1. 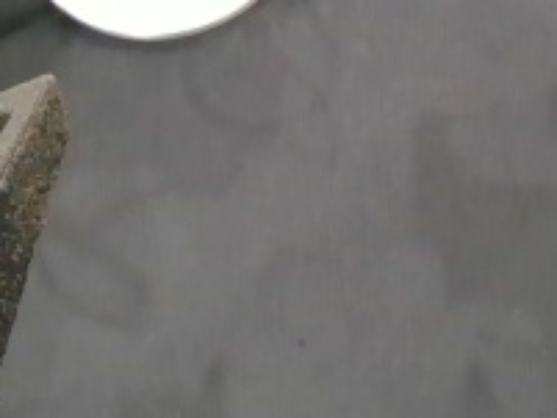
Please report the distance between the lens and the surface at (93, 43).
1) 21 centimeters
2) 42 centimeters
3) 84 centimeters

2) 42 centimeters

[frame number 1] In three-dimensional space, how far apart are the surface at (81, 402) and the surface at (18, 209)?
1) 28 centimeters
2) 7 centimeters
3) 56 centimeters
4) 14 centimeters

1) 28 centimeters

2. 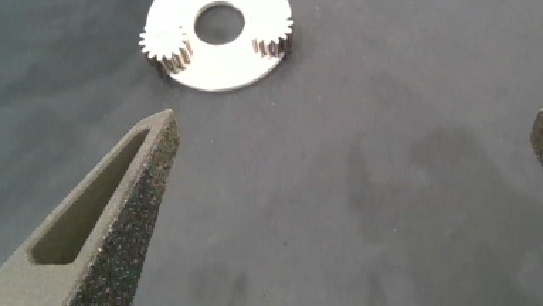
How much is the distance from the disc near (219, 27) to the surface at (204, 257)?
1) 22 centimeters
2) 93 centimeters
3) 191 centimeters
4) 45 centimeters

1) 22 centimeters

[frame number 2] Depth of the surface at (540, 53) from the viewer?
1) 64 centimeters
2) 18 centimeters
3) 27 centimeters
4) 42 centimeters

4) 42 centimeters

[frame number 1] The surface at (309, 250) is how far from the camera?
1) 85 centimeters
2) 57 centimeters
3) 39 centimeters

3) 39 centimeters

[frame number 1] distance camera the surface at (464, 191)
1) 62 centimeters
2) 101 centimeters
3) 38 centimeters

3) 38 centimeters

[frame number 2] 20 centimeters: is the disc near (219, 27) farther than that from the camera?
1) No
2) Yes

2) Yes

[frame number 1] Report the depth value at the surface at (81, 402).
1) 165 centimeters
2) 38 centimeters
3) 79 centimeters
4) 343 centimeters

2) 38 centimeters

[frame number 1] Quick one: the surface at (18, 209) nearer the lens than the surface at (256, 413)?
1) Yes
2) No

1) Yes

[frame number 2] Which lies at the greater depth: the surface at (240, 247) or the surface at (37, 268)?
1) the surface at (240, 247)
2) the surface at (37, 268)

1) the surface at (240, 247)

